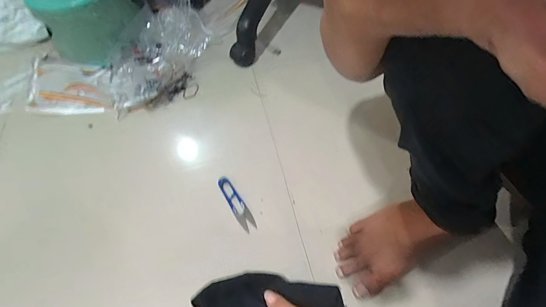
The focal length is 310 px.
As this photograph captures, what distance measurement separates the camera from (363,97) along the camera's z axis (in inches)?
28.21

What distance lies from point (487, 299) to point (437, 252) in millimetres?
87

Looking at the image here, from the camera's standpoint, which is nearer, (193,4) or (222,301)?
(222,301)

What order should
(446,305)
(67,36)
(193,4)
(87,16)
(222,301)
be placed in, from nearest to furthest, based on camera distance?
(222,301), (446,305), (87,16), (67,36), (193,4)

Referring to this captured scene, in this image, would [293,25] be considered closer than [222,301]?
No

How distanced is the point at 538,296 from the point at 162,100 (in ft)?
2.318

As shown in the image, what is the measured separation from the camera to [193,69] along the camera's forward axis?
738mm

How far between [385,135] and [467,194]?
0.264m

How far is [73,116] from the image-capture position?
0.695m

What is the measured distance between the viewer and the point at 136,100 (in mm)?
685

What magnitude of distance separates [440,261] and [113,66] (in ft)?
2.496

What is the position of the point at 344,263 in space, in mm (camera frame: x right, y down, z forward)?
(112, 173, 495)

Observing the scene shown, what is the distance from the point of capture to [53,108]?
690 millimetres

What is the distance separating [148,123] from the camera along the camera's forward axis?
2.339ft

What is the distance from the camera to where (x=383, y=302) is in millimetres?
467

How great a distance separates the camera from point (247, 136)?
780 mm

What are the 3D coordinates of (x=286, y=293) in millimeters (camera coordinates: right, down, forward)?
(20, 204, 457)

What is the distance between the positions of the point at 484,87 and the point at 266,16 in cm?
63.4

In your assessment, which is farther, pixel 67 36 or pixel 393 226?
pixel 67 36

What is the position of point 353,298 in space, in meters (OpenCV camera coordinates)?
(0.120, 0.216, 0.467)

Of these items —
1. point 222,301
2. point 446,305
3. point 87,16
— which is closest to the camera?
point 222,301

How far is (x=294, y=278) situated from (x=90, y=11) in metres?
0.657

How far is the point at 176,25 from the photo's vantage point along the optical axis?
76.6 cm
